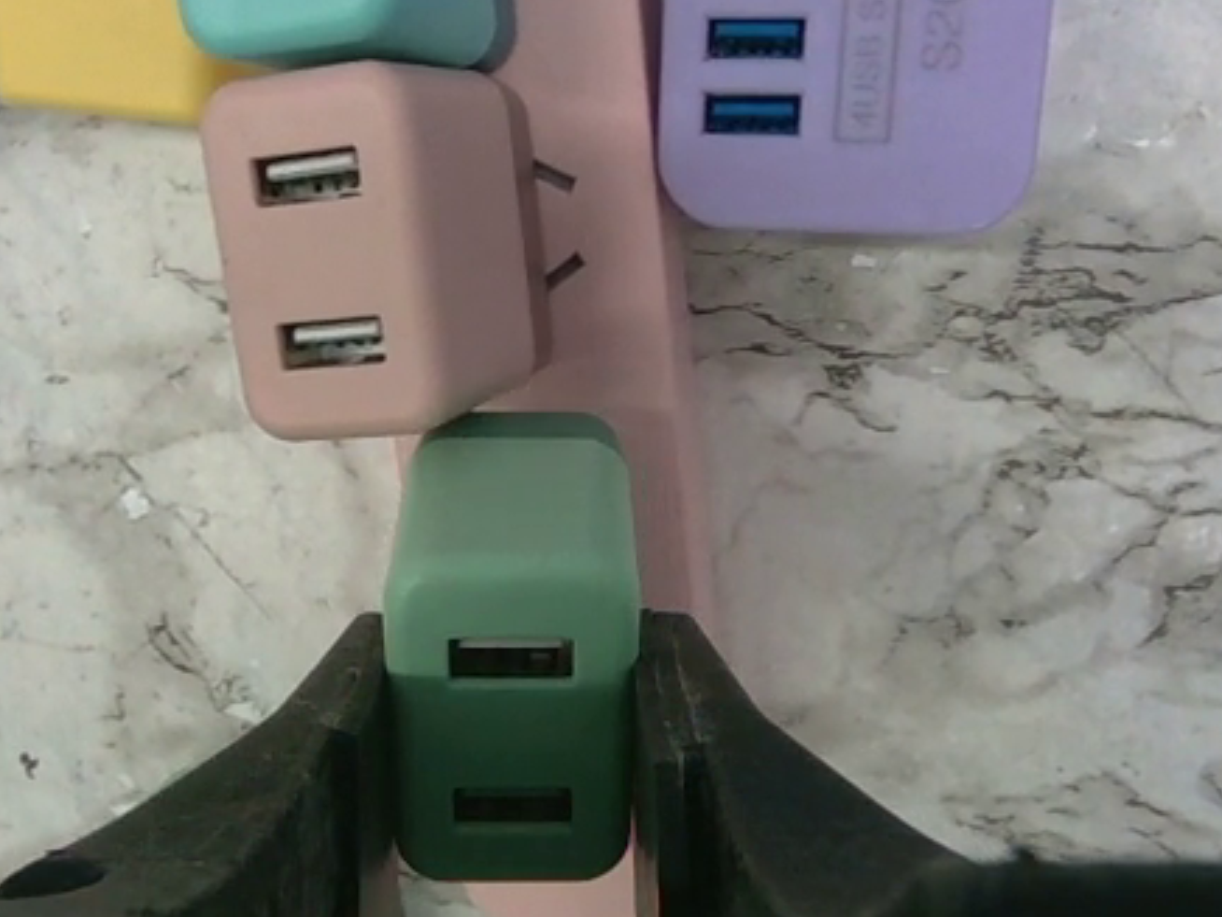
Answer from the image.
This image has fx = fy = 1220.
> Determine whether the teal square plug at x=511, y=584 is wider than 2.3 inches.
No
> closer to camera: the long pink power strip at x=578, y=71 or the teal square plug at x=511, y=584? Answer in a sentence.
From the camera's viewpoint, the closer of the long pink power strip at x=578, y=71 and the teal square plug at x=511, y=584 is the teal square plug.
